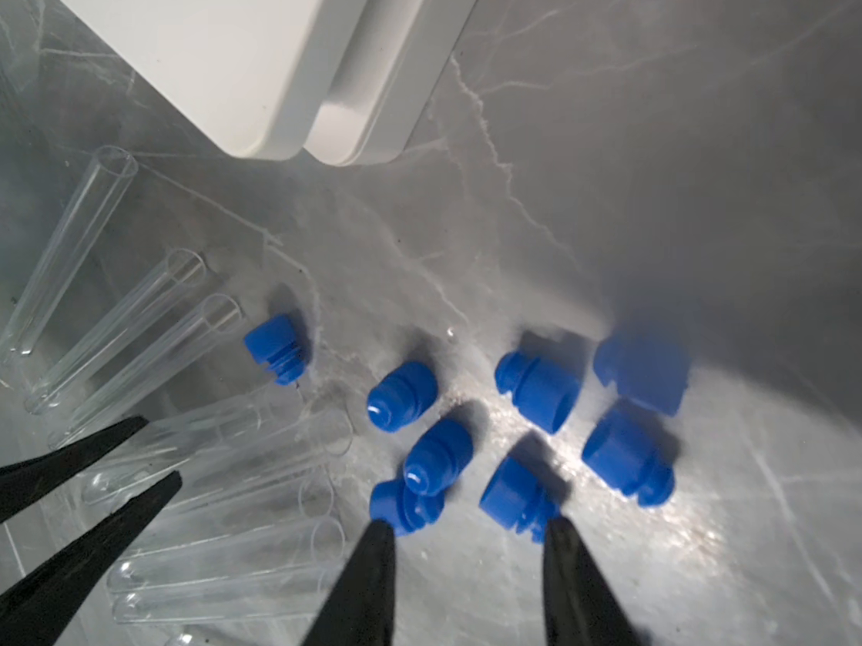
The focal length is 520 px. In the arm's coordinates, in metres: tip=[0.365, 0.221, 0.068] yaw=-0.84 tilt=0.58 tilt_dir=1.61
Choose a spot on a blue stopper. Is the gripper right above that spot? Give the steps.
Blue stopper: at (437, 459)
Where the gripper would land: (546, 429)
Offset right in the image ≈ -0.026 m
Offset up in the image ≈ -0.009 m
Image right, in the arm's axes = (cos(yaw), sin(yaw)) = (cos(-0.84), sin(-0.84)) = (0.667, -0.745)
Image up, in the arm's axes = (-sin(yaw), cos(yaw)) = (0.745, 0.667)
Move = offset right * image right + offset up * image up = -0.026 * (0.667, -0.745) + (-0.009) * (0.745, 0.667) = (-0.024, 0.013) m
Target = tip + move = (0.365, 0.221) + (-0.024, 0.013) = (0.341, 0.234) m
Distance to move = sqrt((-0.024)^2 + 0.013^2) = 0.027 m
Lined up (within 0.02 m)? 0.027 >= 0.02, so no
